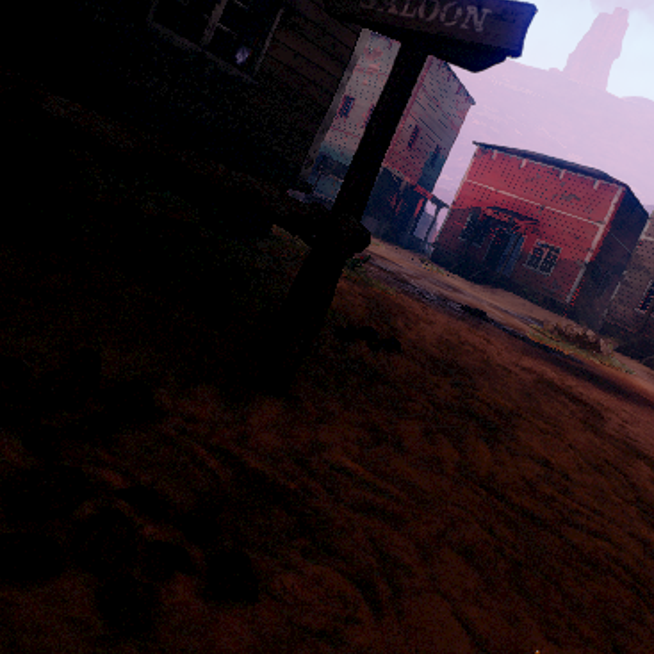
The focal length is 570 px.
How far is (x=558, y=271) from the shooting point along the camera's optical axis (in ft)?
90.2

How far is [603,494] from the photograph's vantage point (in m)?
3.57

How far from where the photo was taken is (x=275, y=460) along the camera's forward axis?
2172 millimetres

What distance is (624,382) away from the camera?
11.6 meters

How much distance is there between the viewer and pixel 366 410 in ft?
10.2

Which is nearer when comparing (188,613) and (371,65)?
(188,613)

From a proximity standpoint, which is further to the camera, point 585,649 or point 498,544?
point 498,544

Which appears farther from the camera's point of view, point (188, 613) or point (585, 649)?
point (585, 649)

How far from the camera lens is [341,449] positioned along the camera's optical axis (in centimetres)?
250

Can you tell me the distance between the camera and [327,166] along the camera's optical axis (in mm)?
20266

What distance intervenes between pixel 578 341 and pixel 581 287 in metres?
15.2

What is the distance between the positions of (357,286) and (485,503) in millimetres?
5500

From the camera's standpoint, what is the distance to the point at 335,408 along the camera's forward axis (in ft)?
9.67

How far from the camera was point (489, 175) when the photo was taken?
30044mm

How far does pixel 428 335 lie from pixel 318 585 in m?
4.99

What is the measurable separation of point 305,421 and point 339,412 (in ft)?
1.09

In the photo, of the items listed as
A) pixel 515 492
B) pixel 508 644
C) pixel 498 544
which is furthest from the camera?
pixel 515 492

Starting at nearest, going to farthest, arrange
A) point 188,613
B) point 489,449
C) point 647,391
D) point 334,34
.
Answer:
point 188,613 < point 489,449 < point 334,34 < point 647,391

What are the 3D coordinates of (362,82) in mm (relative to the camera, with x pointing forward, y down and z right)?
(32573, -14752, 2184)

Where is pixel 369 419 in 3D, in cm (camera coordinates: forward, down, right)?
(301, 45, 22)

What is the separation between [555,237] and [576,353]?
1678cm

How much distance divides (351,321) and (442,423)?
190 centimetres

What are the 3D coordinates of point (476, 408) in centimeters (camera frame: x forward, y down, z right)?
(417, 56, 107)
